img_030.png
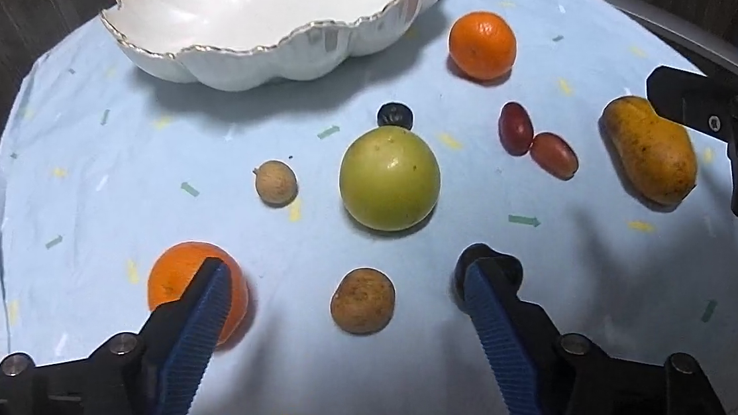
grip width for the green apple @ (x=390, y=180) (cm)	4.6
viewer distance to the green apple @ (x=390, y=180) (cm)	17.0
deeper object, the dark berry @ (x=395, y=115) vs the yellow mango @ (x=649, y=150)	dark berry
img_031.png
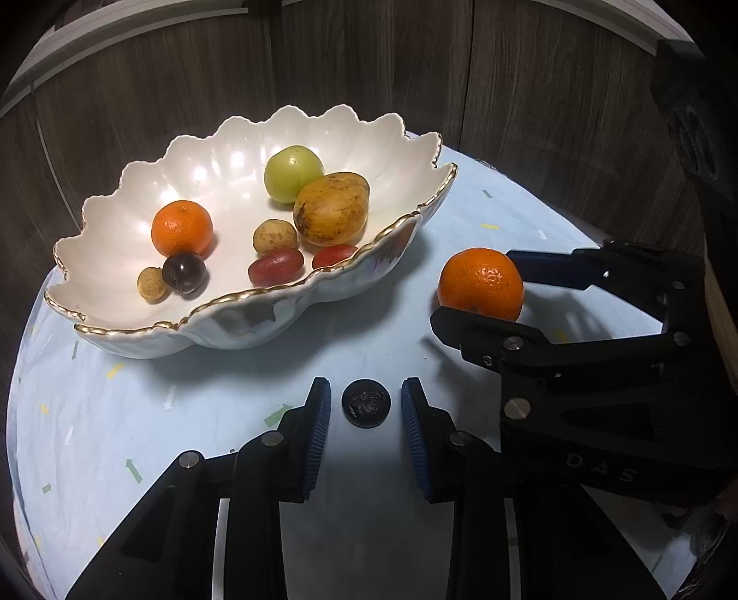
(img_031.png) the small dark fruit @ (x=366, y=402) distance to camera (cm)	11.4
